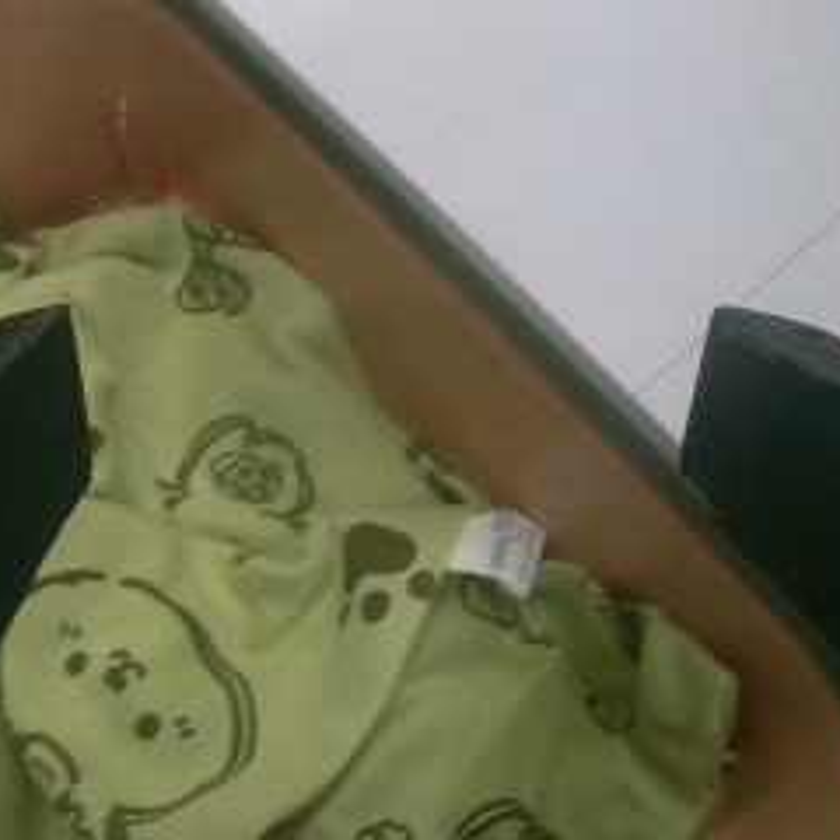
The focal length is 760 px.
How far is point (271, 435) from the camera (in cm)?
21.0
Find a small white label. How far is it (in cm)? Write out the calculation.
Location: (498, 547)
Edges: (464, 533), (538, 563)
Size in pixels = sqrt((538 - 464)**2 + (563 - 533)**2) = 80 px
True size ~ 1.9 cm
Distance from the camera = focal length * true size / size in pixels = 760 * 1.9 / 80 = 18.1 cm
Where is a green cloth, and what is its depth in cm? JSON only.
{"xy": [260, 680], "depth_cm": 17.5}
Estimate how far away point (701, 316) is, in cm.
25.7
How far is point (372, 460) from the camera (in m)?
0.206
